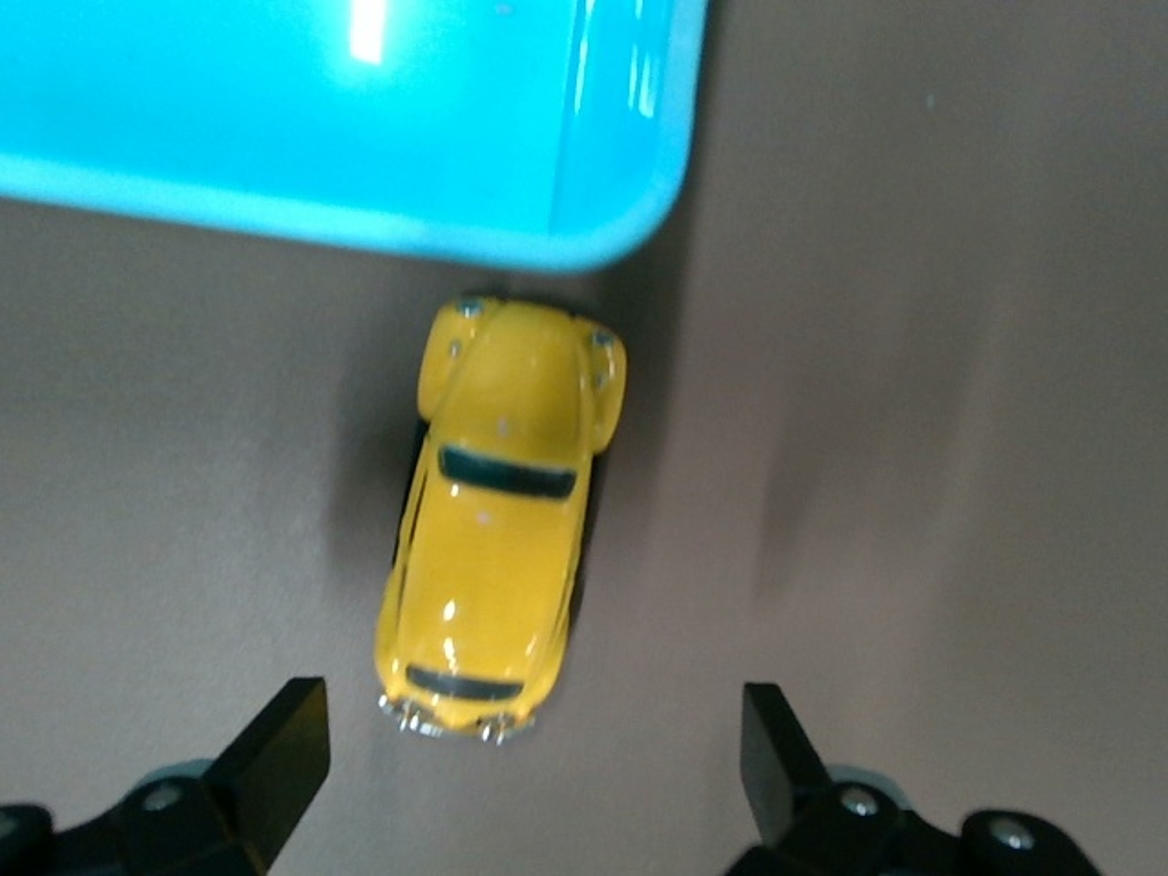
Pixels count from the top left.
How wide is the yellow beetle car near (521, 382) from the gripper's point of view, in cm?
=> 4.1
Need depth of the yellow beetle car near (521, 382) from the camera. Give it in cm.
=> 15.3
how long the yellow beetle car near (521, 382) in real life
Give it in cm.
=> 10.0
